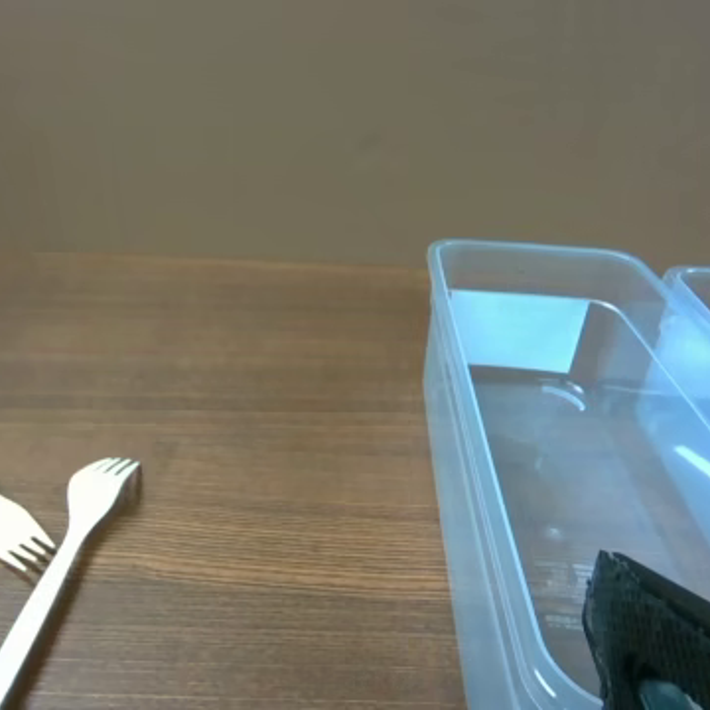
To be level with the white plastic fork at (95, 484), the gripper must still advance 199 mm.
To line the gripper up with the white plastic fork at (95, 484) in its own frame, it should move 98 mm to the left and 134 mm down.
